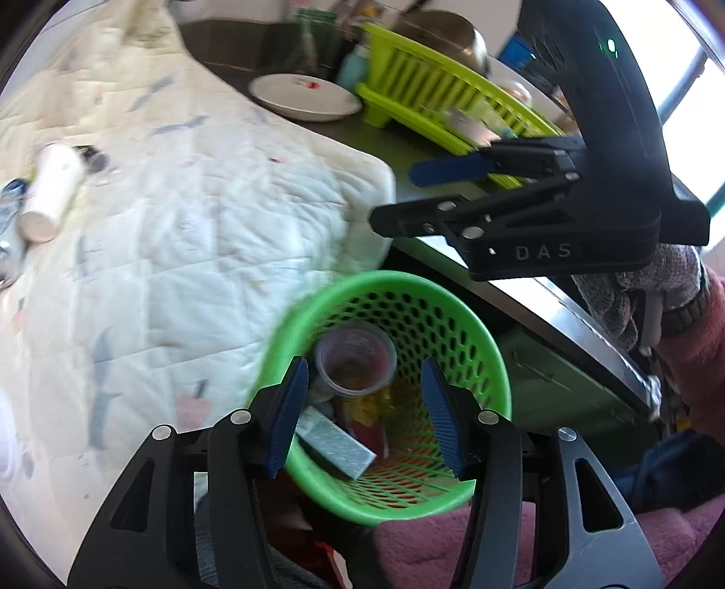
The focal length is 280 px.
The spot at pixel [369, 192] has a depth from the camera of 0.29 m.
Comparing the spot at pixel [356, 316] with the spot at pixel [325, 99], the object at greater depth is the spot at pixel [325, 99].
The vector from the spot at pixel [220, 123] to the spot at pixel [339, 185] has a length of 0.19 m.
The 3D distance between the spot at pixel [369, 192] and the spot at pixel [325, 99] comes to 0.27 m.
